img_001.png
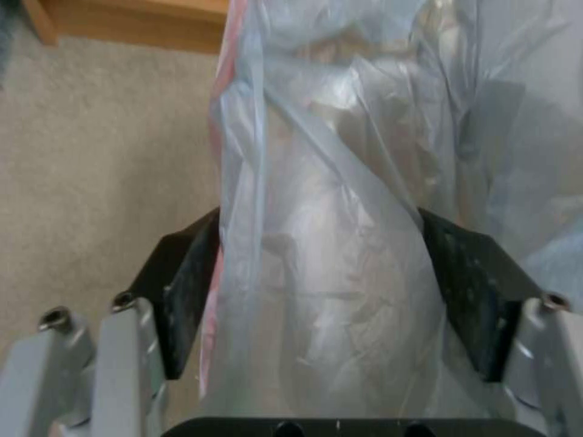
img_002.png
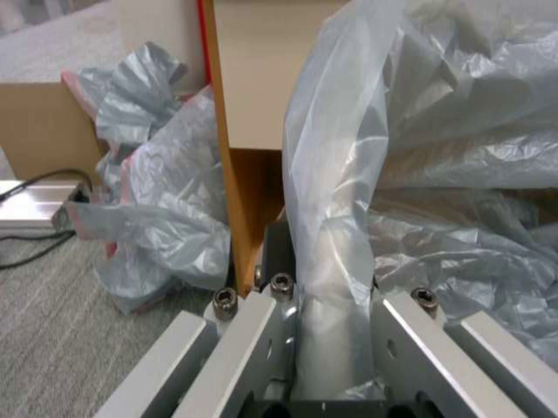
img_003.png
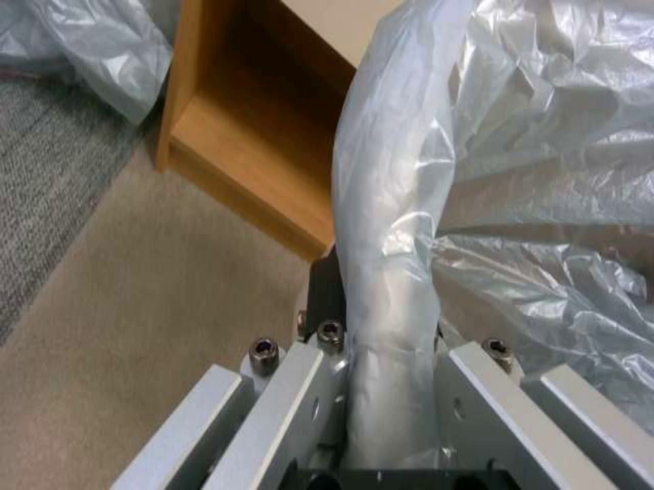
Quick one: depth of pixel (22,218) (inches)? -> 15.0 inches.
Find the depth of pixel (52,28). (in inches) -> 13.4 inches.
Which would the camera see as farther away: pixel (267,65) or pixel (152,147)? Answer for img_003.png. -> Pixel (267,65).
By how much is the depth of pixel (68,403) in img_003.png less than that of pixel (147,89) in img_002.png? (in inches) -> 14.4 inches.
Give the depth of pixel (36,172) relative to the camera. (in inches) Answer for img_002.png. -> 31.9 inches.
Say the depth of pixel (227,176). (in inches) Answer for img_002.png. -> 16.0 inches.
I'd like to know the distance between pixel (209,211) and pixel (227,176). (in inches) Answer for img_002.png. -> 4.2 inches.
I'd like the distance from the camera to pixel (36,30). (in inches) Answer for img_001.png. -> 13.5 inches.
